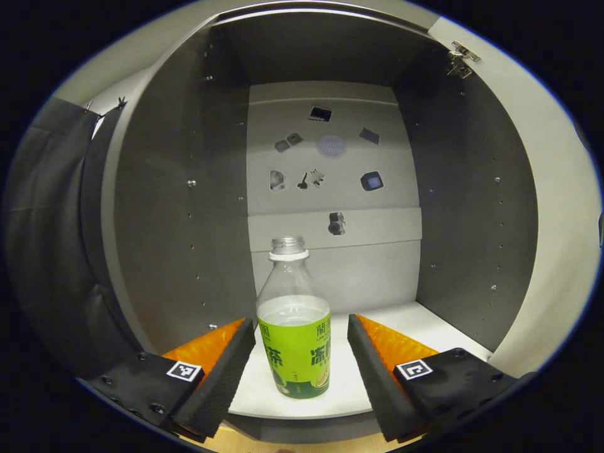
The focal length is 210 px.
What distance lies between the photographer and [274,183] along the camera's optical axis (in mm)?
390

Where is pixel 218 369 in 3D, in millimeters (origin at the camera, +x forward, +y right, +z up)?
(70, -42, -81)

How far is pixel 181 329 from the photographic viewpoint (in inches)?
5.77

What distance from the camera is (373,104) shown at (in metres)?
0.385

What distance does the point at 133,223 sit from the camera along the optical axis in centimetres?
11.0

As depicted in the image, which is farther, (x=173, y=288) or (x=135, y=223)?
(x=173, y=288)

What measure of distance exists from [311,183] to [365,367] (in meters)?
0.358

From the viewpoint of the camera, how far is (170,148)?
5.99 inches

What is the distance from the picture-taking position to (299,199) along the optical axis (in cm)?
38.4

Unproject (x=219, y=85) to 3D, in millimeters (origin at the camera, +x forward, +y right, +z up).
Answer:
(230, -134, 261)

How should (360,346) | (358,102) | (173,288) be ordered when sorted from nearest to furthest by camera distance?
(360,346) < (173,288) < (358,102)

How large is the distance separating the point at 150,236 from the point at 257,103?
1.424ft

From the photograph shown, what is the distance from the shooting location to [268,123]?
1.285 feet

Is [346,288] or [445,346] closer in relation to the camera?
[445,346]

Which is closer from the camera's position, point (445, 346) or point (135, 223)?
point (135, 223)

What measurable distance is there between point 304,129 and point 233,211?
0.253 metres

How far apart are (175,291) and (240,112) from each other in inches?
15.48

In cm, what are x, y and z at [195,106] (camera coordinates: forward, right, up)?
(18.1, -13.1, 16.9)

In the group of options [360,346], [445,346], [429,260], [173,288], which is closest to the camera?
[360,346]

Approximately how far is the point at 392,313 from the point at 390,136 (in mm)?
434

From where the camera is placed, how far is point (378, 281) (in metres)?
0.373

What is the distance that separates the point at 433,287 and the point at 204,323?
15.42 inches

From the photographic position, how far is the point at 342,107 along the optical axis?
1.273 ft
